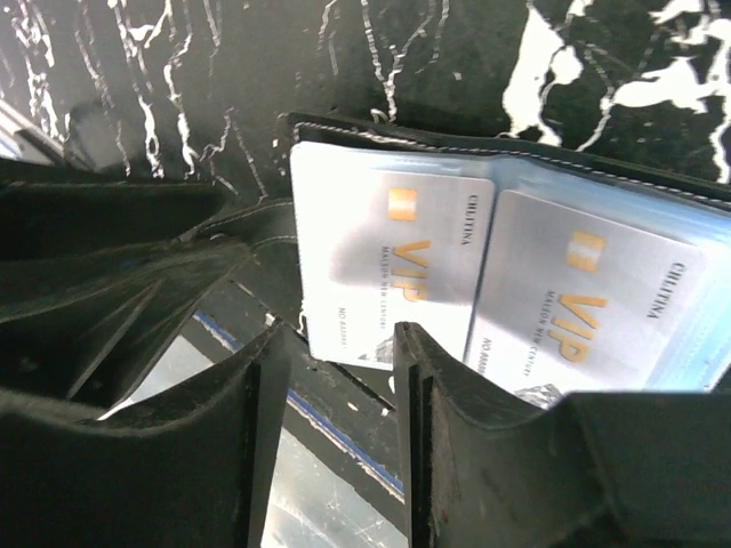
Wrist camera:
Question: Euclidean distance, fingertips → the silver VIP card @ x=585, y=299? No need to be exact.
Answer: It measures 0.07 meters.

